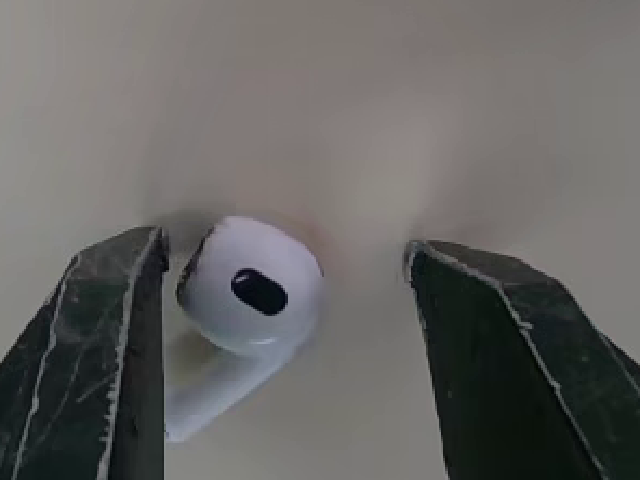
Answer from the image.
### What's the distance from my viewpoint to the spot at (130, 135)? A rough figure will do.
About 0.10 m

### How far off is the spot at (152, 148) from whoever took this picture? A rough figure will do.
About 0.10 m

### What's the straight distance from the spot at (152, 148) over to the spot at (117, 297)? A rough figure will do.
About 0.03 m

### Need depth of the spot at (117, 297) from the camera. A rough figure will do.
About 0.08 m

